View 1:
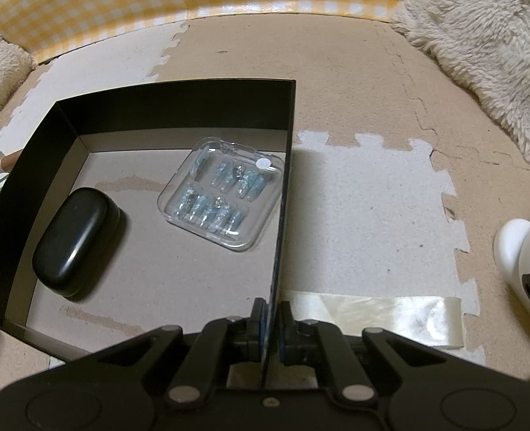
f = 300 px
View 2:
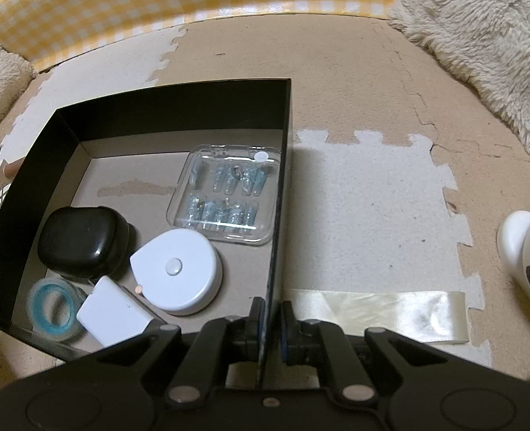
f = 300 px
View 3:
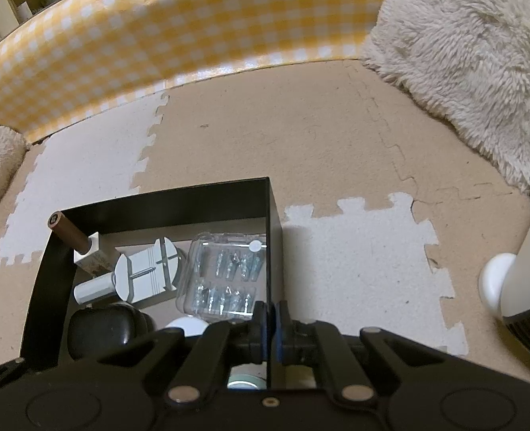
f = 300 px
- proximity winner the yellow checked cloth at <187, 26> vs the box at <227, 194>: The box.
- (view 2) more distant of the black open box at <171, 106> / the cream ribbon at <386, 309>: The black open box.
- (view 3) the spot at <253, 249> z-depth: 22 cm.
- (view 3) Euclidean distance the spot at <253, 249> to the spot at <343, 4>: 36 cm.
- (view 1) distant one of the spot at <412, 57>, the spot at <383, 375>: The spot at <412, 57>.
